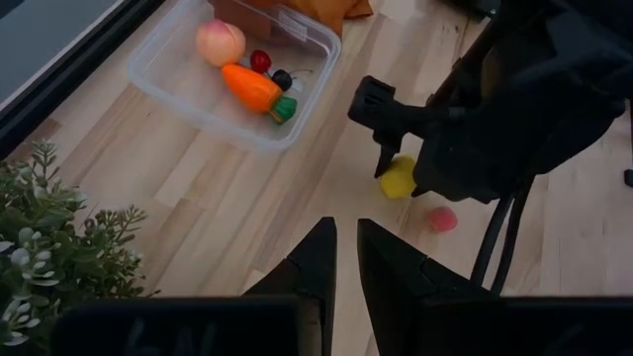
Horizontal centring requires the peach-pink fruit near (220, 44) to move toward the right.
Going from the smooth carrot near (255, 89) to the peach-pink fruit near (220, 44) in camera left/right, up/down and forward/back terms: 2 in left, 2 in up and 0 in forward.
